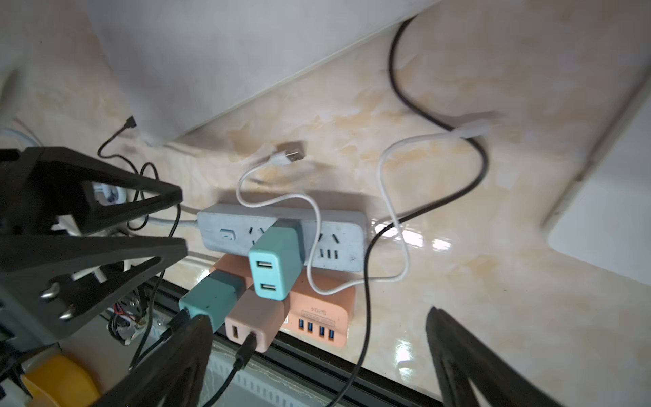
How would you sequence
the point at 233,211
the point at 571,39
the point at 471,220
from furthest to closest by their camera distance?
the point at 233,211, the point at 471,220, the point at 571,39

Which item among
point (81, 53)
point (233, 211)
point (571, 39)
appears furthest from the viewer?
point (81, 53)

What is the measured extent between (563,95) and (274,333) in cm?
25.7

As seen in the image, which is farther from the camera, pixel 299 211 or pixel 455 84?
pixel 299 211

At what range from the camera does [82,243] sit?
0.121 m

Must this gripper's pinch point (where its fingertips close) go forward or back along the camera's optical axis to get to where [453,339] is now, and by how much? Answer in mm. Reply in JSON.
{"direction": "back", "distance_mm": 18}

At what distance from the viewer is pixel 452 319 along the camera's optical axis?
3.23 inches

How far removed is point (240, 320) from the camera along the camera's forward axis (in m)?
0.192

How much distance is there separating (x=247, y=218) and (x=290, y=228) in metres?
0.052

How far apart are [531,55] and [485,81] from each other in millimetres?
25

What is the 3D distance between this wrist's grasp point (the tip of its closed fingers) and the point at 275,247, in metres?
0.080

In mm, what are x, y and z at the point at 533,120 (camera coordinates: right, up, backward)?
(138, 46, -146)

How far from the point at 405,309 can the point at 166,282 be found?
34.4 centimetres

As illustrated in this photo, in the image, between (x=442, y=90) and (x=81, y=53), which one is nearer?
(x=442, y=90)

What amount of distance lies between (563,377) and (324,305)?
0.204 meters

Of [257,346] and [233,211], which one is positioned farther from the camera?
[233,211]

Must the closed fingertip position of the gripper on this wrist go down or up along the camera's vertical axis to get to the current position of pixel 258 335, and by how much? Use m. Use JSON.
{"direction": "down", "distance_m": 0.054}

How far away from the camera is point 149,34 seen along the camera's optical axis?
20.9cm

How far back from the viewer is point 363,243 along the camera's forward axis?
188mm

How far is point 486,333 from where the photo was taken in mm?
199

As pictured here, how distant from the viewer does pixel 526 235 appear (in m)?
0.167

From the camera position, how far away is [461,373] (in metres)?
0.078

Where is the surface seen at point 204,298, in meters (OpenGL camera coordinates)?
(-0.106, -0.087, -0.211)

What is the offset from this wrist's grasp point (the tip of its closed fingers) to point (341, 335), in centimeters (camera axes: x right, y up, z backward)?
(2.1, -7.1, -12.1)

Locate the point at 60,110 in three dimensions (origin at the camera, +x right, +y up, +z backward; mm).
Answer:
(-353, 110, -310)

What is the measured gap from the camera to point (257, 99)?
20.6 cm

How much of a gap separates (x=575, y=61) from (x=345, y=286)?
0.695 ft
